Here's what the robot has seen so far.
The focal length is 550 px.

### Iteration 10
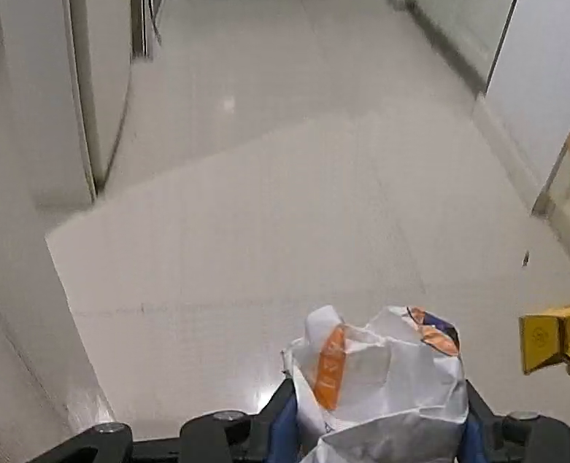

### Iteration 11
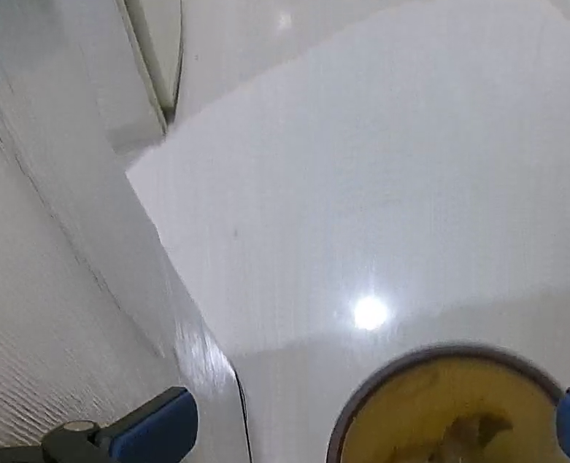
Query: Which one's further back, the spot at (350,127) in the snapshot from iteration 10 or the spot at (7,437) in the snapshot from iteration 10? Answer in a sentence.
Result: Out of the spot at (350,127) in the snapshot from iteration 10 and the spot at (7,437) in the snapshot from iteration 10, the one further from the camera is the spot at (350,127) in the snapshot from iteration 10.
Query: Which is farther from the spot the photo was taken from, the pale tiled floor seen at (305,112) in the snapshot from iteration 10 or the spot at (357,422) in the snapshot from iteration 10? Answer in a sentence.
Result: Between the spot at (357,422) in the snapshot from iteration 10 and the pale tiled floor seen at (305,112) in the snapshot from iteration 10, the one that lies farther from the camera is the pale tiled floor seen at (305,112) in the snapshot from iteration 10.

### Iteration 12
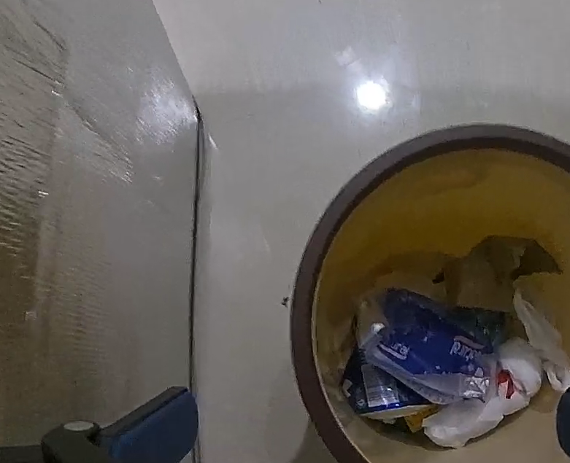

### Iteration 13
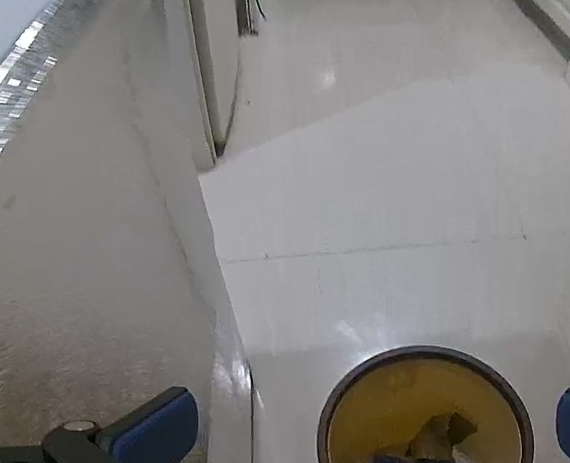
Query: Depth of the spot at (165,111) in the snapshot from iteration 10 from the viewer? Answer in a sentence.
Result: The camera depth at the spot at (165,111) in the snapshot from iteration 10 is 1.5 meters.
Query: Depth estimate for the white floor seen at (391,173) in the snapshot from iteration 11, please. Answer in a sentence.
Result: The camera is separated from the white floor seen at (391,173) in the snapshot from iteration 11 by 1.0 meters.
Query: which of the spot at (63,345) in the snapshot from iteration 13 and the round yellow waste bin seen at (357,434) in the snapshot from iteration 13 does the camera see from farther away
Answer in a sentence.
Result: Of the pair the spot at (63,345) in the snapshot from iteration 13 and the round yellow waste bin seen at (357,434) in the snapshot from iteration 13, the one farther out is the round yellow waste bin seen at (357,434) in the snapshot from iteration 13.
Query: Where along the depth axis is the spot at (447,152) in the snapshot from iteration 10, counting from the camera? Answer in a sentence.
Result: The spot at (447,152) in the snapshot from iteration 10 is at a depth of 1.4 meters.
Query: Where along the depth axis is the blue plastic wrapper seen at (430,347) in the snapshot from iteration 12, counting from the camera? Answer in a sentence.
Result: The blue plastic wrapper seen at (430,347) in the snapshot from iteration 12 has a depth from the camera of 0.4 meters.
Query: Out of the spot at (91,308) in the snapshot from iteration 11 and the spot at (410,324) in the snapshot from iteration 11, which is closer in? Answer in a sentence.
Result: Comparing the spot at (91,308) in the snapshot from iteration 11 with the spot at (410,324) in the snapshot from iteration 11, the nearer to the camera is the spot at (91,308) in the snapshot from iteration 11.
